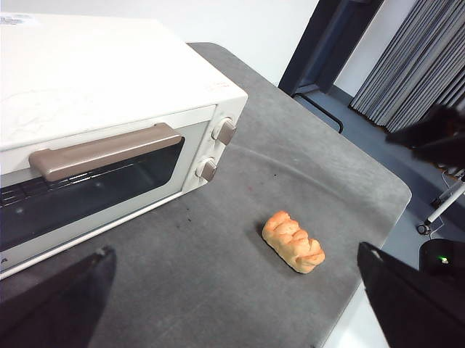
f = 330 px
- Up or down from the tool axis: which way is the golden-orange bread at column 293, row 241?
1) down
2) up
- 1)
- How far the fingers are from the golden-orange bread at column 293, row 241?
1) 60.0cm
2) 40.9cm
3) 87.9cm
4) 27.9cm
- 2)
